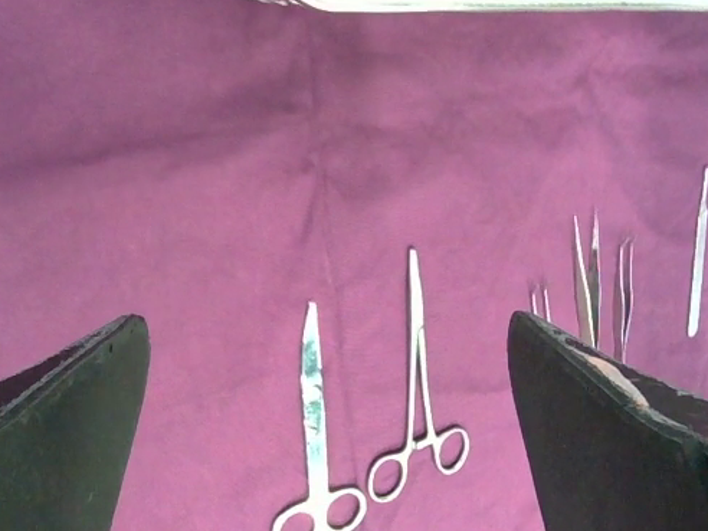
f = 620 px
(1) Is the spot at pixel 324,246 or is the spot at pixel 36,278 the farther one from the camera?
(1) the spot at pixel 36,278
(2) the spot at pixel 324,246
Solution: 2
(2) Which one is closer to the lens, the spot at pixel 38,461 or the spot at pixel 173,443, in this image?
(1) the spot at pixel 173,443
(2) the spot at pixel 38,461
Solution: 2
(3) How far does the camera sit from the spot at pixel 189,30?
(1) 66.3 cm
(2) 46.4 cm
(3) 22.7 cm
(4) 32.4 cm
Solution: 3
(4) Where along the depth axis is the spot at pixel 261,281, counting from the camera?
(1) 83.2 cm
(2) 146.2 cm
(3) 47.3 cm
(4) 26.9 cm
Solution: 4
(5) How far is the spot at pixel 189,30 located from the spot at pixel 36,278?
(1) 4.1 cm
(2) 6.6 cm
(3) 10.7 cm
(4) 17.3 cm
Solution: 3
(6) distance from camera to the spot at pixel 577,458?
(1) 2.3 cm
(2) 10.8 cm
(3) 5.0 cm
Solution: 2
